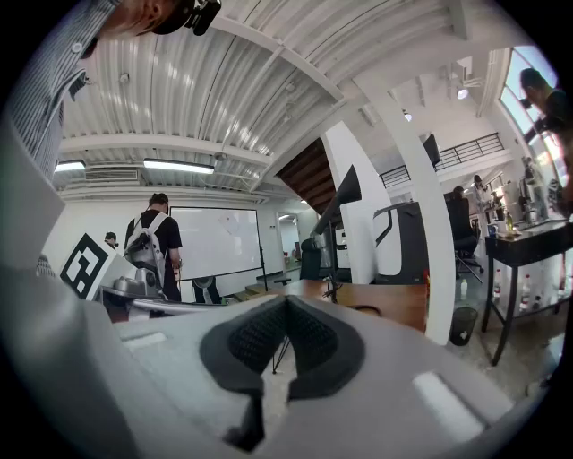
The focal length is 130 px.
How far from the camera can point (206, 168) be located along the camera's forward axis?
2.065 metres

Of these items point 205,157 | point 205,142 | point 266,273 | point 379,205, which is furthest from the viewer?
point 266,273

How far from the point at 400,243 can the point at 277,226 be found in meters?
3.492

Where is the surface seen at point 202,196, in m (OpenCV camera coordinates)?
(-2.135, -0.782, 3.072)

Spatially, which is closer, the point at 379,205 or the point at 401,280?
the point at 401,280

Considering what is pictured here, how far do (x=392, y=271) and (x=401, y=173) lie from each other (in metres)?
6.828

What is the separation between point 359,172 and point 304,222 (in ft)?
8.607

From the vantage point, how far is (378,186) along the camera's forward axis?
10.644 ft

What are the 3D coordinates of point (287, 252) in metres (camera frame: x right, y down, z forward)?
(0.023, 0.830, 4.505)

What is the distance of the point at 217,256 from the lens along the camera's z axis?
165.9cm

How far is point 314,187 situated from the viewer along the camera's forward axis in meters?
3.186

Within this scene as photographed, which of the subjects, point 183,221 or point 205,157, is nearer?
point 183,221

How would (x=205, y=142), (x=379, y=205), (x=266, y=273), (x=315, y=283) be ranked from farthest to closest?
(x=266, y=273)
(x=379, y=205)
(x=205, y=142)
(x=315, y=283)

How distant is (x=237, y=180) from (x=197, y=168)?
145.4 cm

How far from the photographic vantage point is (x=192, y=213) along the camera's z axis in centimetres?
156.0

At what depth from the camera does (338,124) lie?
242.0 centimetres

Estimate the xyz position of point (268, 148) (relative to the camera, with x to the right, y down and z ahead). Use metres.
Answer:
(-0.366, -1.528, 2.387)

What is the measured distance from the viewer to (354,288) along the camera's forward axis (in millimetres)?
830

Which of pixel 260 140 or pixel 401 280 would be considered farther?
pixel 260 140

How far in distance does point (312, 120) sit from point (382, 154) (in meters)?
5.944

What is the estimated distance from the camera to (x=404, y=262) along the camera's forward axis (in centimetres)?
122.4

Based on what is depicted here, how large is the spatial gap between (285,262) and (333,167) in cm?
337.3

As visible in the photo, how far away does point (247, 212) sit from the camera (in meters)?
2.049
